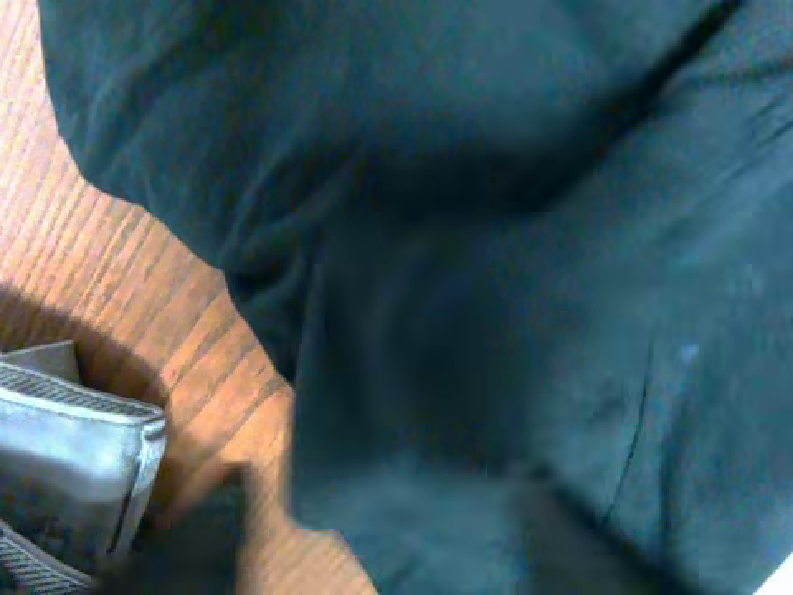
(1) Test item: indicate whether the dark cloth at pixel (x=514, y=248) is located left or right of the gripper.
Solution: right
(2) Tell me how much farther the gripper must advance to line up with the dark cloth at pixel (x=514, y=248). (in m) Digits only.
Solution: 0.062
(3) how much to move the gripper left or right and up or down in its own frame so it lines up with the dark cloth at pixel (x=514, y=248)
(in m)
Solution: 0.035 right; 0.022 up
